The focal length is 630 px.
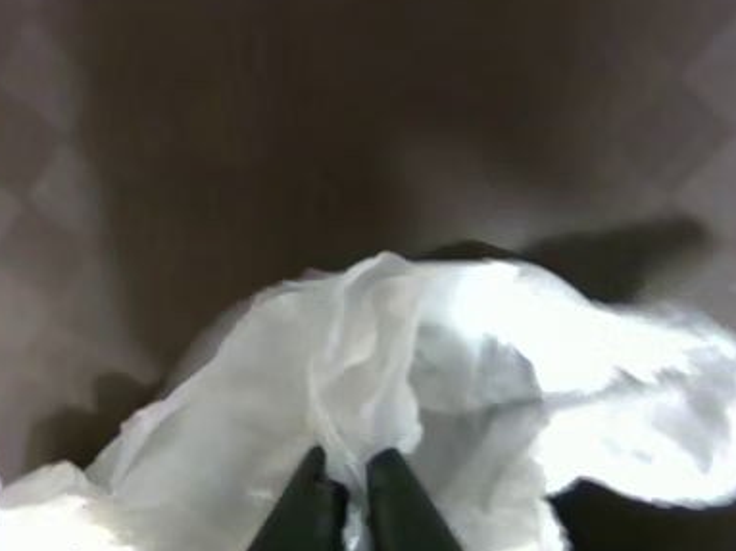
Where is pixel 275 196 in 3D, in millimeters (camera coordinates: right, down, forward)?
(-14, -12, 95)

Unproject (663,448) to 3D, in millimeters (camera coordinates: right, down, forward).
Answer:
(46, 27, 99)

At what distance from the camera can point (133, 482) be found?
9.9 cm

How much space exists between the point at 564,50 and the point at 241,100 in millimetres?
47

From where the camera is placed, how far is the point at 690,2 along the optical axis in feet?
0.280

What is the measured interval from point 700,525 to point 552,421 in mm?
46

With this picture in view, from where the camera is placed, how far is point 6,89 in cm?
8.9

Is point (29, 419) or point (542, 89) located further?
point (29, 419)

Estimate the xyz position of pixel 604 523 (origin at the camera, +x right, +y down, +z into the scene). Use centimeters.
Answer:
(4.4, 4.6, 11.8)

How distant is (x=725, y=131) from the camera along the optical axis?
92mm

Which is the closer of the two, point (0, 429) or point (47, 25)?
point (47, 25)

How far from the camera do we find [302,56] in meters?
0.088

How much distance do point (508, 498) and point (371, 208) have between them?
0.156 feet

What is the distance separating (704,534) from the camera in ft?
0.389

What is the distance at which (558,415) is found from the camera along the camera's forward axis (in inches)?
3.80

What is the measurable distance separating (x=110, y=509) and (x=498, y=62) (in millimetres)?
90

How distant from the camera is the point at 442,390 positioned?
98 millimetres

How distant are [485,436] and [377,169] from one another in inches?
1.73

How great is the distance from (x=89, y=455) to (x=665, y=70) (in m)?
0.115

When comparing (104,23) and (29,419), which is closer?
(104,23)

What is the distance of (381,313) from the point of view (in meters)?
0.095
